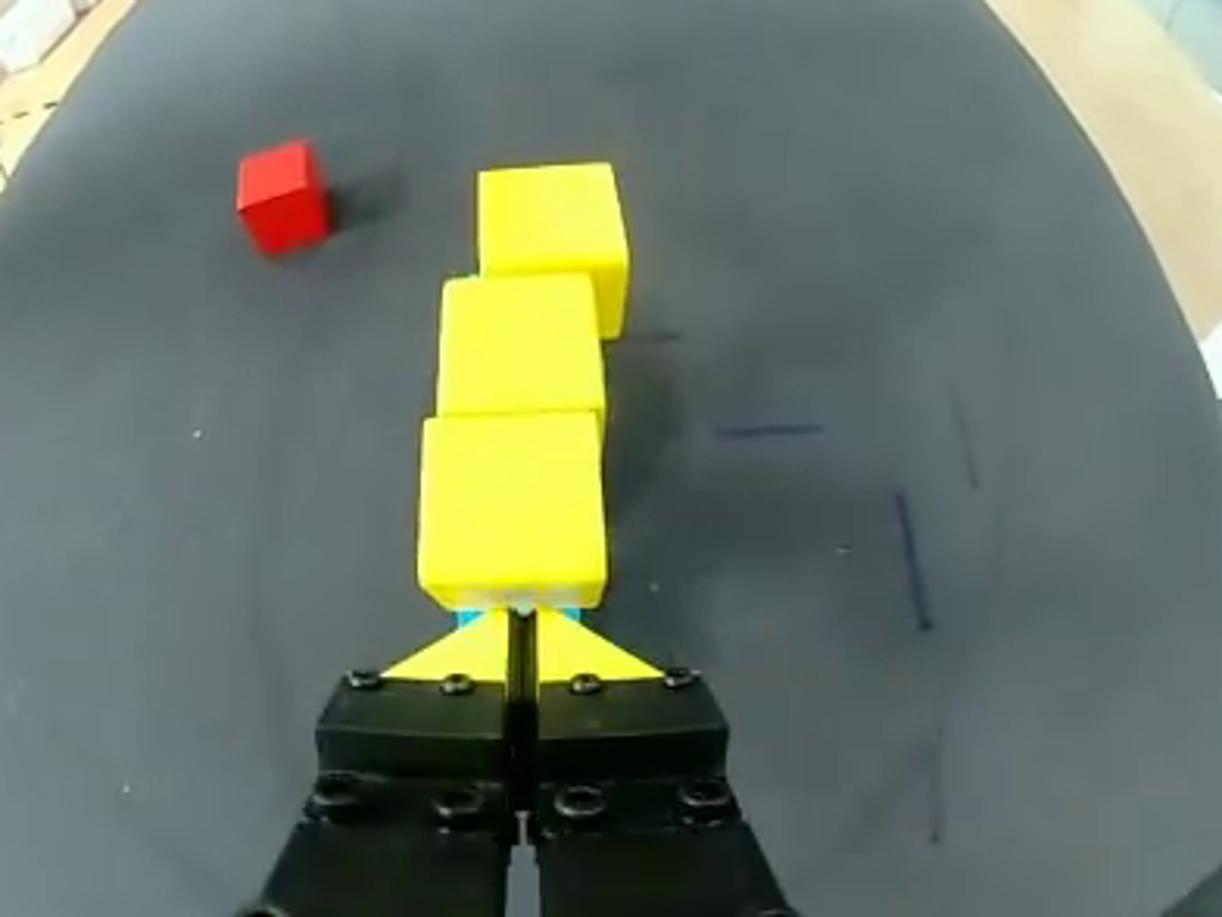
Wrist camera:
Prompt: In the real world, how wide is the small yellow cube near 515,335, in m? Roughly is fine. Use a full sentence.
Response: The span of the small yellow cube near 515,335 from edge to edge is 0.03 metres.

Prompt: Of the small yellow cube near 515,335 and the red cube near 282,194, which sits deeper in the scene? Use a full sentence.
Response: Of the small yellow cube near 515,335 and the red cube near 282,194, the one with the larger depth is the red cube.

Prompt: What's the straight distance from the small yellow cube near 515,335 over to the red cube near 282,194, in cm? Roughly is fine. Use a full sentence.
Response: Taking depth into account, the small yellow cube near 515,335 and the red cube near 282,194 are 16 centimetres apart.

